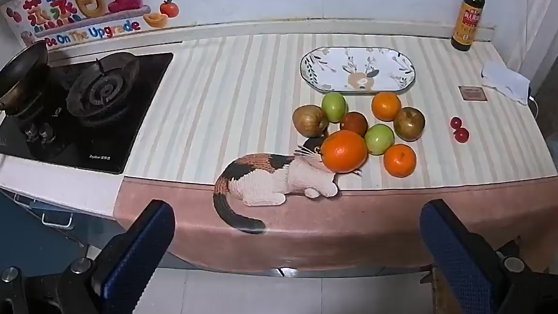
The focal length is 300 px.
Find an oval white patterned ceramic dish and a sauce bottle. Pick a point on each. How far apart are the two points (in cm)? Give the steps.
Oval white patterned ceramic dish: pixel (347, 70), depth ≈ 71.5 cm
Sauce bottle: pixel (473, 2), depth ≈ 64.3 cm
Offset across the image ≈ 38.8 cm
Depth offset = 71.5 - 64.3 = 7.2 cm
Total distance = sqrt(offset across the image^2 + depth offset^2) = sqrt(38.8^2 + 7.2^2) = 39.5 cm
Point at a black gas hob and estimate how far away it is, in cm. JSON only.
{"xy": [85, 118], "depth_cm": 64.4}
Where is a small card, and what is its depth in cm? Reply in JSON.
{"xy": [473, 94], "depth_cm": 65.3}
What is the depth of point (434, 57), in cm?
74.3
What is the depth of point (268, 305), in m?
1.025
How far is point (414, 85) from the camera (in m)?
0.680
